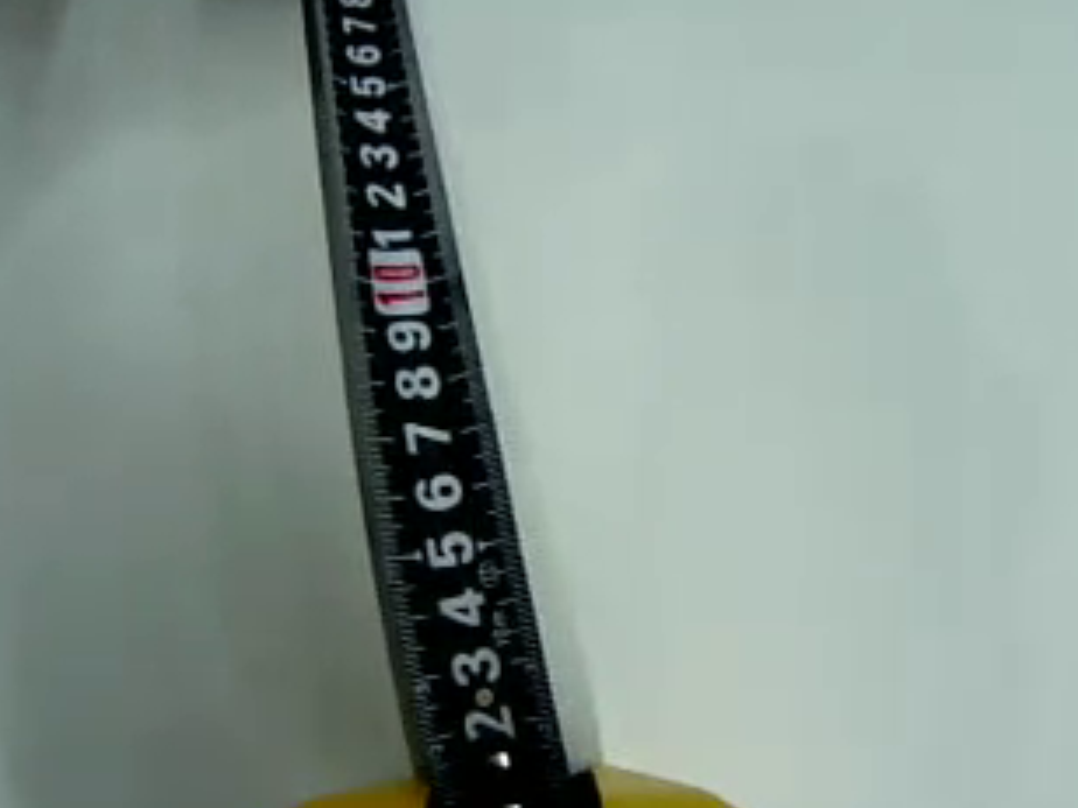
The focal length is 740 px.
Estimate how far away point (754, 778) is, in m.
0.12
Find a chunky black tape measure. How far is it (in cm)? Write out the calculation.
Position in the image: (432, 470)
Edges: (351, 406), (481, 378)
Span in the image = sqrt((481 - 351)^2 + (406 - 378)^2) = 133 px
Actual span: about 2.1 cm
Depth = focal length * actual span / span in the image = 740 * 2.1 / 133 = 11.7 cm
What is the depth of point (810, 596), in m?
0.13
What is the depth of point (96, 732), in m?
0.13
